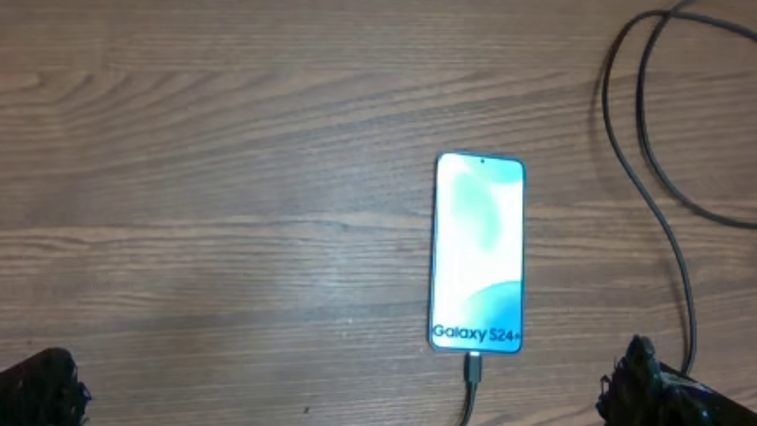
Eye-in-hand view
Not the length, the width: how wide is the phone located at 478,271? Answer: approximately 0.074 m
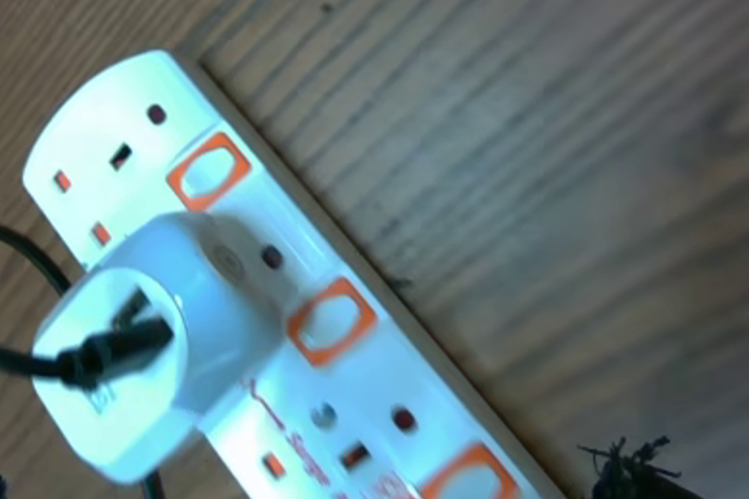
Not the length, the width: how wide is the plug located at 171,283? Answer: approximately 0.045 m
